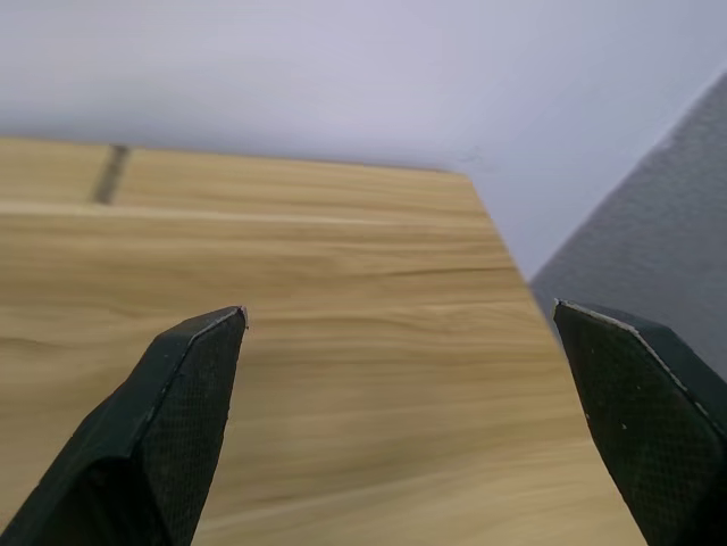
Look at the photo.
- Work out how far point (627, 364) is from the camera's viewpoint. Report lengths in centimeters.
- That's 7.6cm.
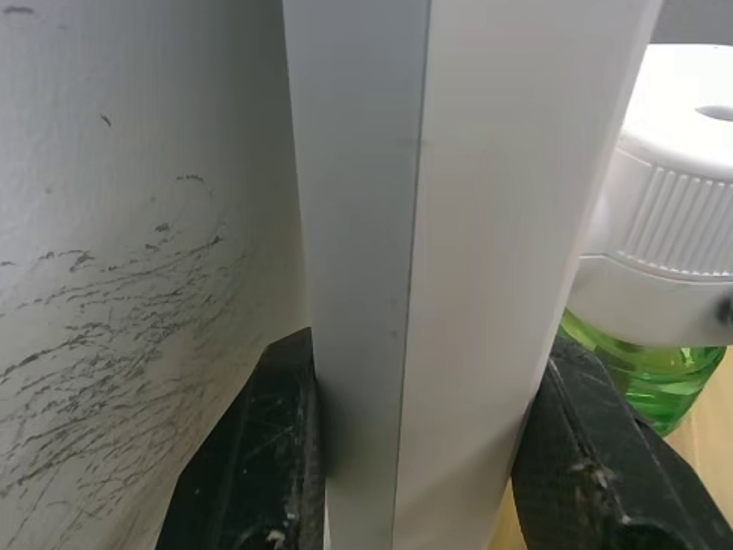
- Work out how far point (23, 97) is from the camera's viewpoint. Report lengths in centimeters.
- That's 6.3cm.
